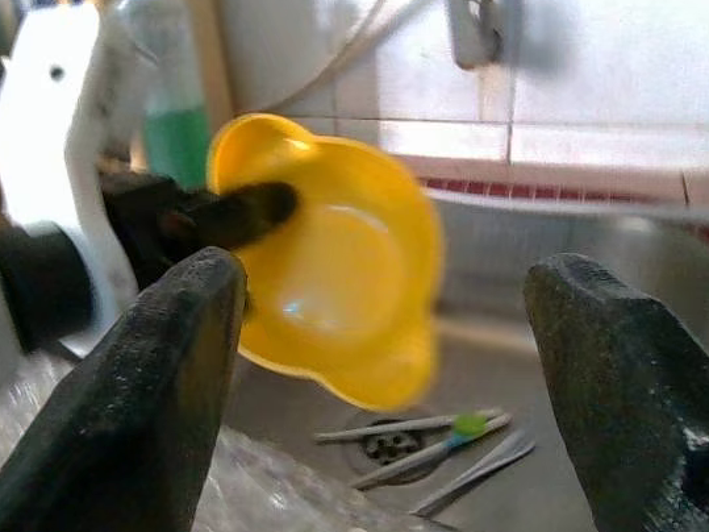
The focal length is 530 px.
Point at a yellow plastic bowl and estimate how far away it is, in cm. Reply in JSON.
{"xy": [343, 279], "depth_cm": 25.6}
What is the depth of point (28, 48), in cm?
16.7
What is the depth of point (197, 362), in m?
0.07
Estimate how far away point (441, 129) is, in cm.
52.8
